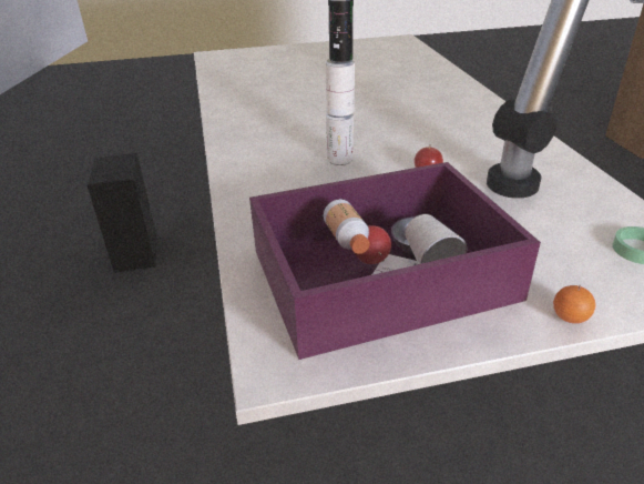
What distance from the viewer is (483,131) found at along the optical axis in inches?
59.35

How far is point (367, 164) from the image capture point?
136.0 centimetres

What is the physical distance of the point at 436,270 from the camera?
82.0 centimetres

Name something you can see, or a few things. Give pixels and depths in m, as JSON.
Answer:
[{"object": "bottle", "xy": [347, 225], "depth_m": 0.908}, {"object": "cup", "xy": [430, 233], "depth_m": 0.908}, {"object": "can", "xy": [339, 89], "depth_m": 1.253}]

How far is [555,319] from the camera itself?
0.888 meters

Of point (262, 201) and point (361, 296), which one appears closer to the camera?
point (361, 296)

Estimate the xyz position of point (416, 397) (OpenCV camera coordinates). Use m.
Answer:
(0.296, 0.489, 1.724)

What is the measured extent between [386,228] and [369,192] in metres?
0.096

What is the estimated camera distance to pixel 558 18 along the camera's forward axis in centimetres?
105.0

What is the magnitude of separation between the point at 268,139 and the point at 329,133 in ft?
0.794

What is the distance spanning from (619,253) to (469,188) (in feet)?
1.018

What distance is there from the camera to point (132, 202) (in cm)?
214.9

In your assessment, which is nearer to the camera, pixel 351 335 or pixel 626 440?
pixel 351 335

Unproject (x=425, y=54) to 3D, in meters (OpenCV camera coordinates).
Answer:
(0.392, -0.710, 2.108)

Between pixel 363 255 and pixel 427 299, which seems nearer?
pixel 427 299

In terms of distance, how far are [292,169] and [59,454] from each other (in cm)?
107.3

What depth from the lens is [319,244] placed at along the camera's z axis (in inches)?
42.33

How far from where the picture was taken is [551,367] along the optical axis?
1809 mm
